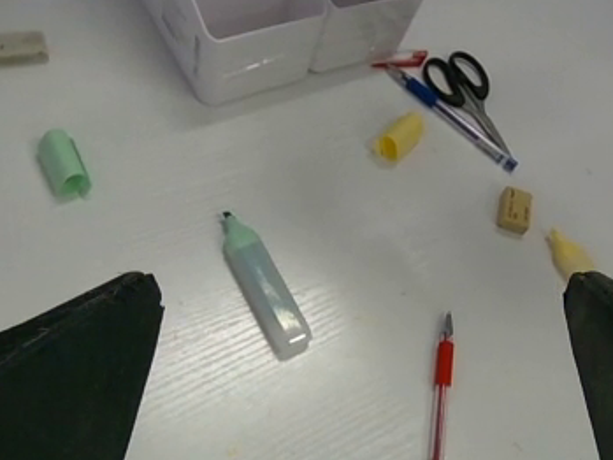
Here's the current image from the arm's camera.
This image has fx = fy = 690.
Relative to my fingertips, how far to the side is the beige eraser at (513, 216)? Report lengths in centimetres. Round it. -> Right 10 cm
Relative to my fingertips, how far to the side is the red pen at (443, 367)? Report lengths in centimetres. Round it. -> Right 4 cm
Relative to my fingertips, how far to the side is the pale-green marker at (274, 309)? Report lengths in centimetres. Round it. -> Left 6 cm
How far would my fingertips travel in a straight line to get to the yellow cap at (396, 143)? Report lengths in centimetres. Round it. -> 37 cm
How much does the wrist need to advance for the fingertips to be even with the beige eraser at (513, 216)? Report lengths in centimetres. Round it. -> 24 cm
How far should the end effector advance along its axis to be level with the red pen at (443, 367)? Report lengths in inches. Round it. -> 5 in
